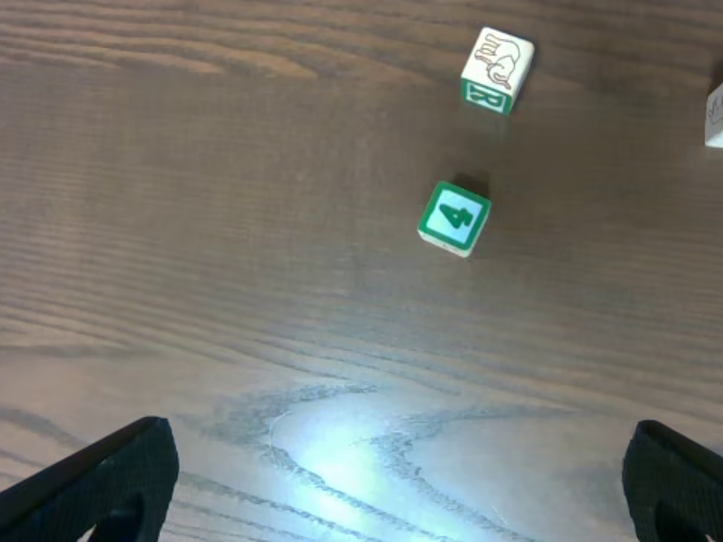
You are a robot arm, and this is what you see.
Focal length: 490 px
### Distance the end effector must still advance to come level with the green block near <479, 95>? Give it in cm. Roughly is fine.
Roughly 22 cm.

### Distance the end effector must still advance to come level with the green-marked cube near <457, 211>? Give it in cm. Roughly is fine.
Roughly 17 cm.

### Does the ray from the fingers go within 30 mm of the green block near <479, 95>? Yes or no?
No

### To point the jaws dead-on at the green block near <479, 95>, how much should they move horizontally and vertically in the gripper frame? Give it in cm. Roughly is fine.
5 cm to the right; 4 cm up.

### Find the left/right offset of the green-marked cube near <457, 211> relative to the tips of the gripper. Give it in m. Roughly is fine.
0.03 m to the right.

